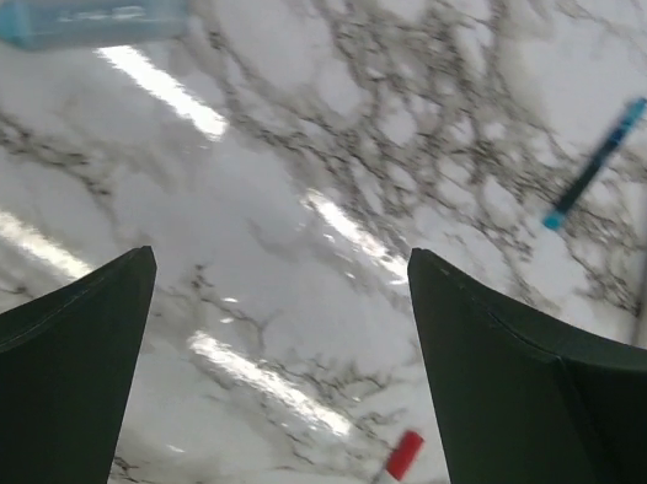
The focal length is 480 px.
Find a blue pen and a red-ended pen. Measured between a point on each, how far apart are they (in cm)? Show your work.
Blue pen: pixel (636, 109), depth ≈ 33.7 cm
Red-ended pen: pixel (401, 460), depth ≈ 31.9 cm
Gap across the image ≈ 29.2 cm
Depth gap = 33.7 − 31.9 = 1.8 cm
Total distance = √(gap across the image² + depth gap²) = √(29.2² + 1.8²) = 29.3 cm
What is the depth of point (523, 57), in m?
0.312
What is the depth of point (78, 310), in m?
0.099
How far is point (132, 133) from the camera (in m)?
0.254
